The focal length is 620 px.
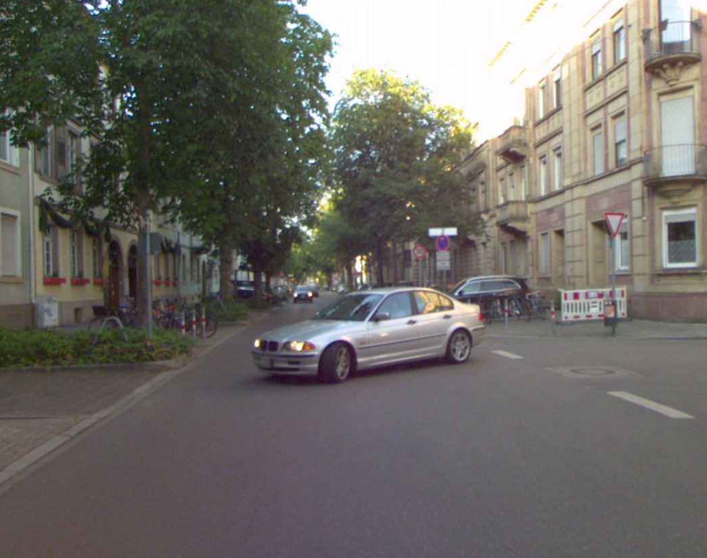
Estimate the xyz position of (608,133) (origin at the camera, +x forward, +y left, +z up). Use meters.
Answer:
(21.67, -9.16, 5.16)

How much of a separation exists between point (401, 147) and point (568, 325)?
59.5 feet

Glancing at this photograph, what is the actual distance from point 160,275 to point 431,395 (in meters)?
32.0

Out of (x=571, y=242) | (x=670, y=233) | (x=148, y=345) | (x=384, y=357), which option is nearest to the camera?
(x=384, y=357)

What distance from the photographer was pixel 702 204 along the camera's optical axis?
57.9ft

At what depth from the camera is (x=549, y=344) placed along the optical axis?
51.3 ft

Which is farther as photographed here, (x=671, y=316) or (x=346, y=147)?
(x=346, y=147)

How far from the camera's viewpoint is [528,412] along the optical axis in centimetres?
742

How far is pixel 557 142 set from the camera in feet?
86.1

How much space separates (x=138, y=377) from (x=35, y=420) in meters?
3.22

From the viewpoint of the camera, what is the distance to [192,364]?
1339 centimetres

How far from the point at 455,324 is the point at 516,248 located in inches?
880

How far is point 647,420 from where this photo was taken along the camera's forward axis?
6740 mm

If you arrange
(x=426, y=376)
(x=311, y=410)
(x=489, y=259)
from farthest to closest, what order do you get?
(x=489, y=259) > (x=426, y=376) > (x=311, y=410)

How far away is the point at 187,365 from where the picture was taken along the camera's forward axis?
12770 millimetres

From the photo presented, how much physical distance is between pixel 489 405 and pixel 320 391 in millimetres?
2670

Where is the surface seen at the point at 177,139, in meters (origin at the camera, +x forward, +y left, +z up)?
(11.94, 3.30, 2.64)

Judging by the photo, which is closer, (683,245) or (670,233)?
(683,245)

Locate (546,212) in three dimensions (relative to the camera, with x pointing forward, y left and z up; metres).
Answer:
(27.67, -8.87, 2.98)

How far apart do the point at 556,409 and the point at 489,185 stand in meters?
30.1

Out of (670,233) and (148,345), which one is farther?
(670,233)

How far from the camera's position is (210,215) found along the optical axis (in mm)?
24937

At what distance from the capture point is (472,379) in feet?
32.6
